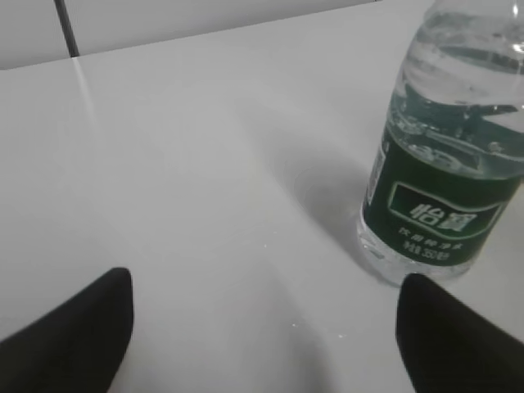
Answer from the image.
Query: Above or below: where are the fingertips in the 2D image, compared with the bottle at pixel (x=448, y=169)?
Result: In the 2D image, the fingertips are below the bottle at pixel (x=448, y=169).
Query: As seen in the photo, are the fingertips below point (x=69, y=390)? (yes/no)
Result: No.
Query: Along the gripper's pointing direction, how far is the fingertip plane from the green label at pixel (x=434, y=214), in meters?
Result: Close to 0.037 m.
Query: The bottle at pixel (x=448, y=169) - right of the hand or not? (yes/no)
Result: Yes.
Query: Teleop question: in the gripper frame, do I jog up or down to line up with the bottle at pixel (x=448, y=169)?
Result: Shift up.
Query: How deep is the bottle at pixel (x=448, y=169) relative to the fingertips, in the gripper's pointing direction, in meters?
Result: Still 0.031 m.
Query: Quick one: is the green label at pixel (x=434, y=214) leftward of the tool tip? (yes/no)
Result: No.
